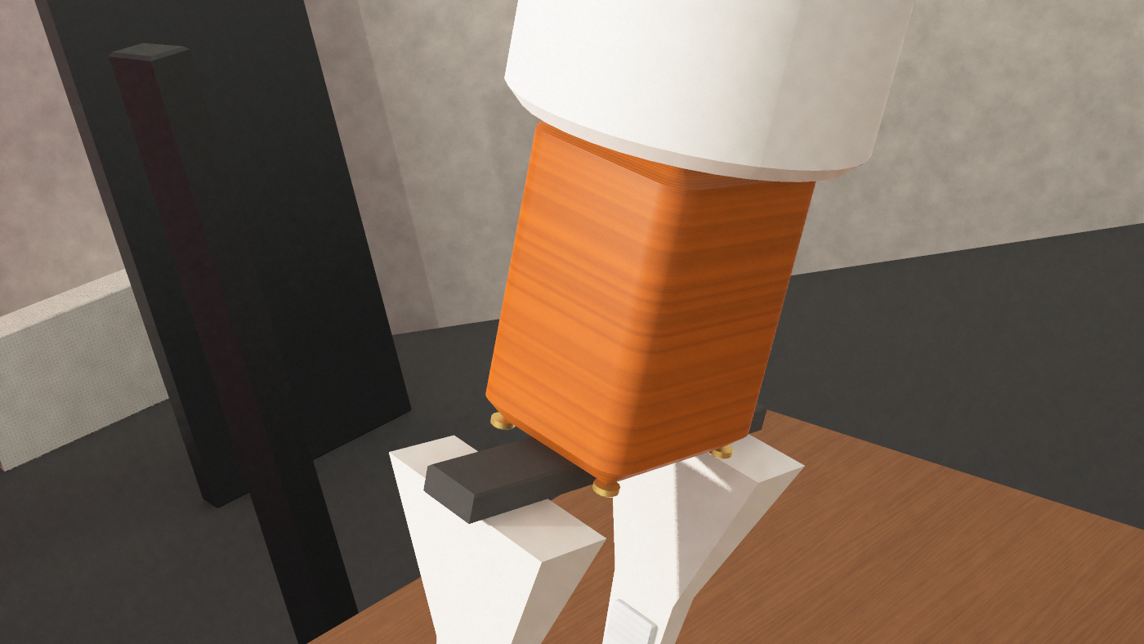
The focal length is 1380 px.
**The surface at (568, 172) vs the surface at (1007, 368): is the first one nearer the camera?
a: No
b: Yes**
b

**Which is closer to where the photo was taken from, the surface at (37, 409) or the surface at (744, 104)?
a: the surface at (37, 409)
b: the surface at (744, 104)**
b

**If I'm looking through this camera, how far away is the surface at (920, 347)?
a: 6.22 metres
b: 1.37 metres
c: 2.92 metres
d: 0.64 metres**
c

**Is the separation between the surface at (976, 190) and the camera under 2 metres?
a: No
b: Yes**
a

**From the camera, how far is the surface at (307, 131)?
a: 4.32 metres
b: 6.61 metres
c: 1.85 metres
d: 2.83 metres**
d

